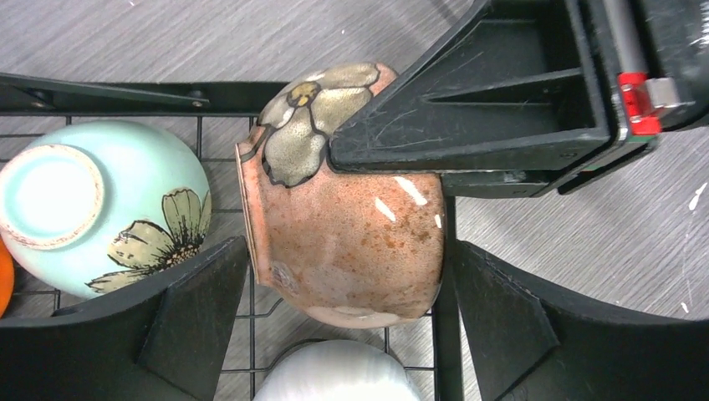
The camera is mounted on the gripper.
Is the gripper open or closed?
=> Partly open, around a bowl
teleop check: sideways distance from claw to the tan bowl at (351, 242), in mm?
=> right: 2mm
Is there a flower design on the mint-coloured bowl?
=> Yes
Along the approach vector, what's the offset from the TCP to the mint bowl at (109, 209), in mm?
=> 34mm
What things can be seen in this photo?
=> A black wire rack holding a mint bowl with a flower, a brownish-pink bowl, a white rounded dish and part of something orange, with black gripper parts around them.
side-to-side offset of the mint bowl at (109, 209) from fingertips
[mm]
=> left: 123mm
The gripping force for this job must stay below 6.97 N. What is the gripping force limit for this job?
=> The gripping force must stay below 6.97 N.
